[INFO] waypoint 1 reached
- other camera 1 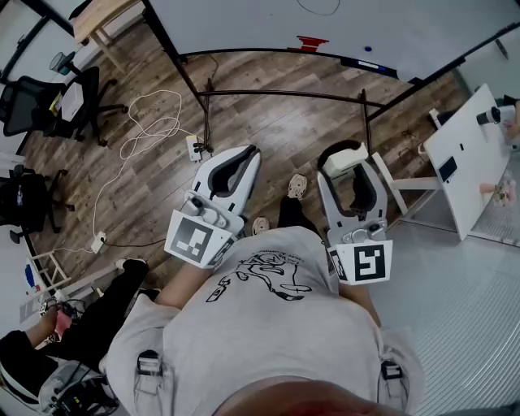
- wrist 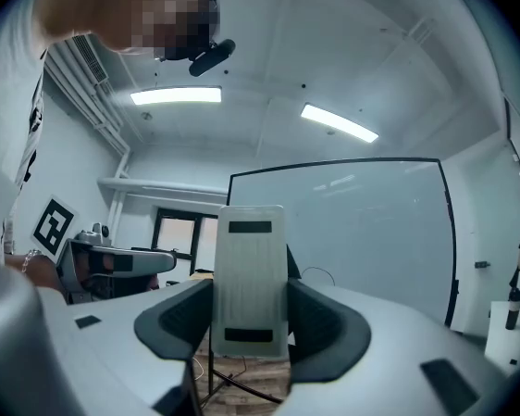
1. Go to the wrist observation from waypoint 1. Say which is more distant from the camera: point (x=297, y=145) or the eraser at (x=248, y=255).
Point (x=297, y=145).
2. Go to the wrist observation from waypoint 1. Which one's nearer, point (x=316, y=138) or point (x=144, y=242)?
Point (x=144, y=242).
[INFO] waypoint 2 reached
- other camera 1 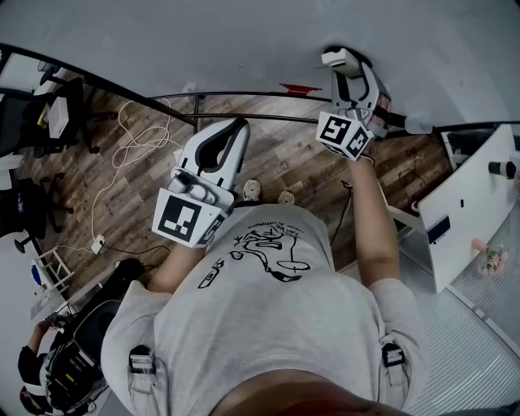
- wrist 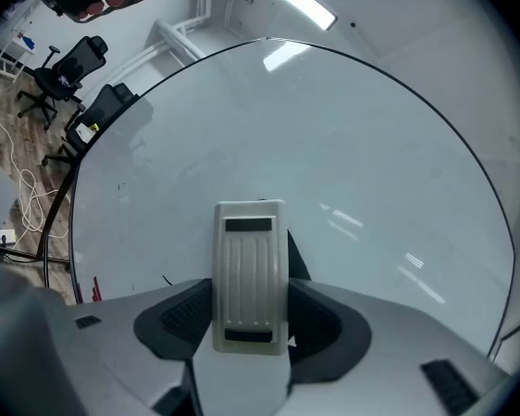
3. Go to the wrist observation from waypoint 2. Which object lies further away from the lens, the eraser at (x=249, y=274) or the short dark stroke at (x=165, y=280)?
The short dark stroke.
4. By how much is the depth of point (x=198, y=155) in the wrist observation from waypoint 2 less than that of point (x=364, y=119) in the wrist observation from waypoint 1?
1.8 metres.
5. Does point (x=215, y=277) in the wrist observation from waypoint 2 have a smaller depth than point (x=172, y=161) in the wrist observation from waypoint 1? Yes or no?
Yes.
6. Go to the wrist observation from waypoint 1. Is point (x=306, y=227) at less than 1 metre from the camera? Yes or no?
Yes.
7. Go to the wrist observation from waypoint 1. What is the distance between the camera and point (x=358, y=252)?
0.5 metres.
